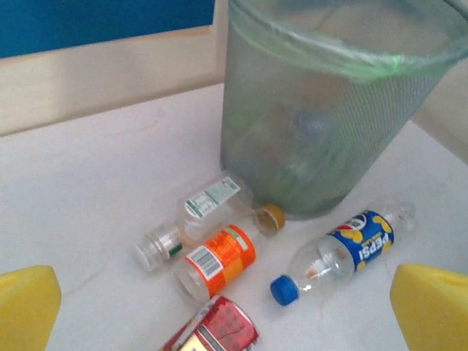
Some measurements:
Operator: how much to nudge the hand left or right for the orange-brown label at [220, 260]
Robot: 0.002m left
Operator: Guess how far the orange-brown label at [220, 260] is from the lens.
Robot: approximately 0.367m
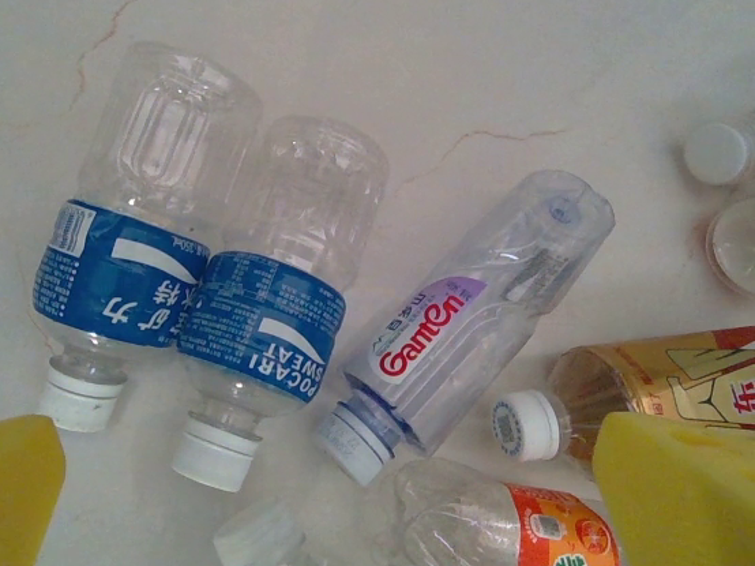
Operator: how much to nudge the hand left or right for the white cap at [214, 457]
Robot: 0.042m left
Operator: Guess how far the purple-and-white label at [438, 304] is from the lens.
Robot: approximately 0.234m
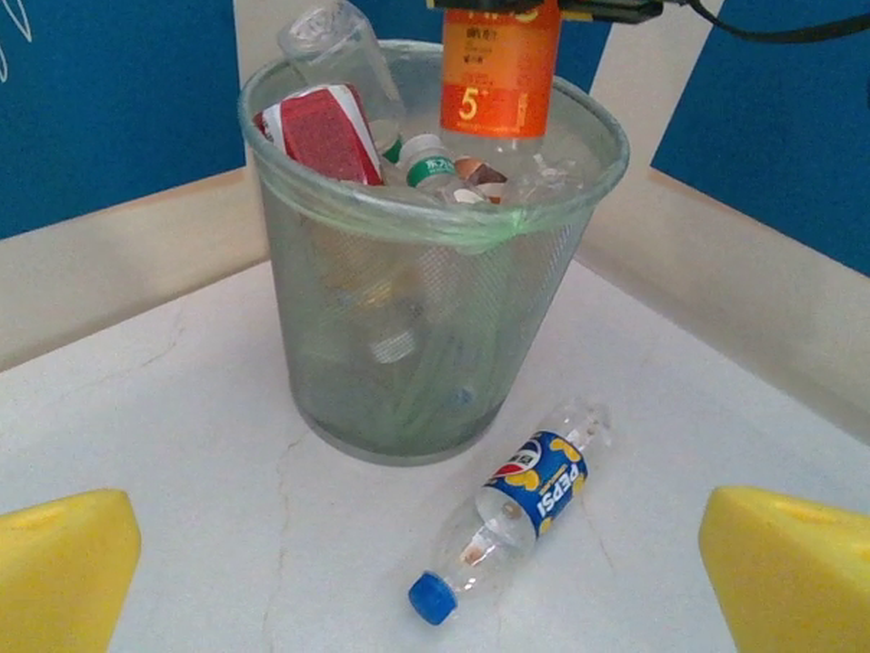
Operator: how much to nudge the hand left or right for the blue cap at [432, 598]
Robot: 0.012m right
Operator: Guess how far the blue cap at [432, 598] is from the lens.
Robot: approximately 0.375m
